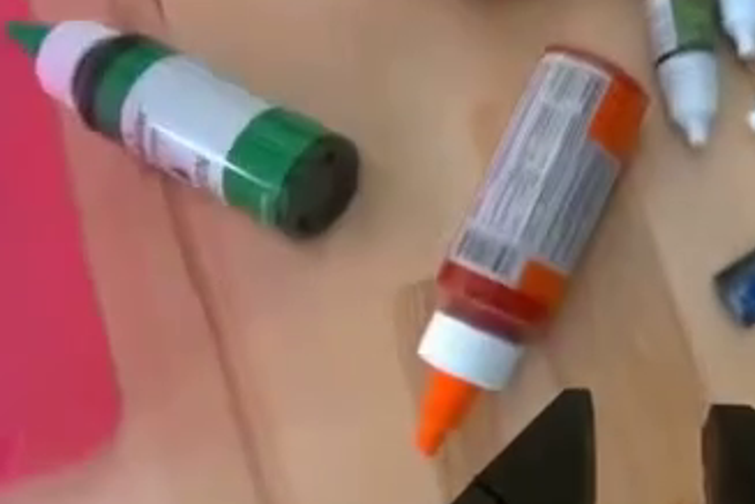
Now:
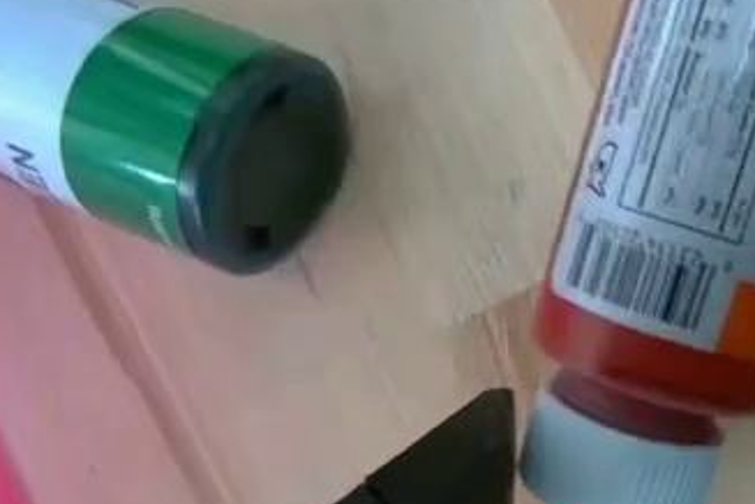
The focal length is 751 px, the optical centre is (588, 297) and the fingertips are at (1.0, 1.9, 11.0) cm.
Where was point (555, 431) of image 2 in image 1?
[441, 325]
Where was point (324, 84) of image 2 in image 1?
[354, 154]
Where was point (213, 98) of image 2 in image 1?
[304, 152]
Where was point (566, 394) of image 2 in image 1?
[448, 307]
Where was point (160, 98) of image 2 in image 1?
[278, 149]
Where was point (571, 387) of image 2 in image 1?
[451, 304]
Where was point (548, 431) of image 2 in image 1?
[438, 325]
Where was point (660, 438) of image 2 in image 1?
[490, 331]
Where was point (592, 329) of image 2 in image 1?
[463, 274]
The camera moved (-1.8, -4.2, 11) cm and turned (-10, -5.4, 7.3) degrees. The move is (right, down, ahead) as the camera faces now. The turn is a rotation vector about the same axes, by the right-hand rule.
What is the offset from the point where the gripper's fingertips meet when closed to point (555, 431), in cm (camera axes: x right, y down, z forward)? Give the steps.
In image 1: (441, 325)
Lens distortion: small
Without the rotation = (441, 325) rotated by (10, 5.4, -7.3) degrees = (509, 208)
Shift in y = 208 − 431 = -223 px
Pixels from centre = 208 − 297 = -89 px
Depth = (focal length × move down − pixels from centre × move ahead) ÷ shift = (751 × (-4.2) − (-89) × 11) ÷ (-223) = (-3154.2 − (-979)) ÷ (-223) = -2175.2 ÷ (-223) = 9.8 cm
Right of the camera = (x − centre x) × depth ÷ focal length = (555 − 588) × 9.8 ÷ 751 = -0.4 cm
Down from the camera = (y − centre y) × depth ÷ focal length = (431 − 297) × 9.8 ÷ 751 = 1.7 cm
Offset = (right, down, depth) − fingertips = (-0.4, 1.7, 9.8) − (1.0, 1.9, 11.0) = (-1.4, -0.2, -1.2) cm
Between the fingers? yes
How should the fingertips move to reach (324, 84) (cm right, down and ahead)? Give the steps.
In image 1: (354, 154)
Lens distortion: small
Without the rotation = (354, 154) rotated by (10, 5.4, -7.3) degrees = (396, 46)
Shift in x = 396 − 324 = 72 px
Pixels from centre = 396 − 588 = -192 px
Depth = (focal length × move right − pixels from centre × move ahead) ÷ shift = (751 × (-1.8) − (-192) × 11) ÷ 72 = (-1351.8 − (-2112)) ÷ 72 = 760.2 ÷ 72 = 10.6 cm
Right of the camera = (x − centre x) × depth ÷ focal length = (324 − 588) × 10.6 ÷ 751 = -3.7 cm
Down from the camera = (y − centre y) × depth ÷ focal length = (84 − 297) × 10.6 ÷ 751 = -3.0 cm
Offset = (right, down, depth) − fingertips = (-3.7, -3.0, 10.6) − (1.0, 1.9, 11.0) = (-4.7, -4.9, -0.4) cm
Between the fingers? no
